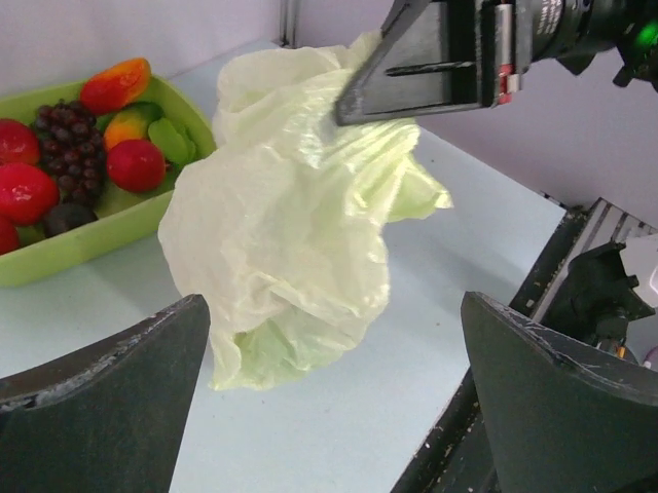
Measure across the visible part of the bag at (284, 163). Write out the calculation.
Physical size ≈ 18.4 cm
Endpoints: (245, 55), (352, 348)
Size in pixels = √((352 - 245)² + (348 - 55)²) = 312 px
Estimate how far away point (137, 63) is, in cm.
64.1
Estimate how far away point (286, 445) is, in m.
0.462
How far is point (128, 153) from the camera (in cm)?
58.5
